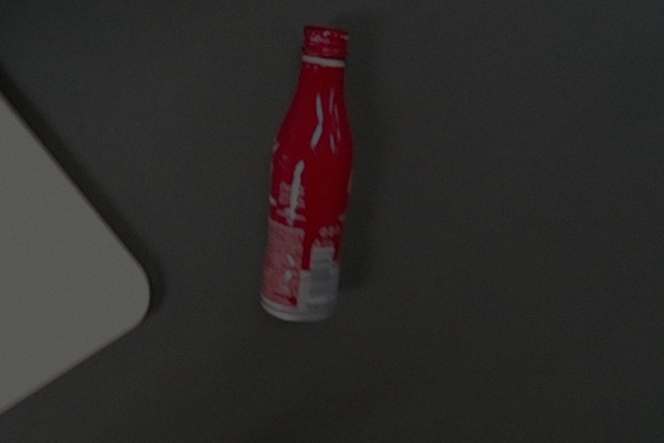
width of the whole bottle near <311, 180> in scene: 5 cm
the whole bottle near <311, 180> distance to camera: 39 cm
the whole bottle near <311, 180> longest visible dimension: 19 cm
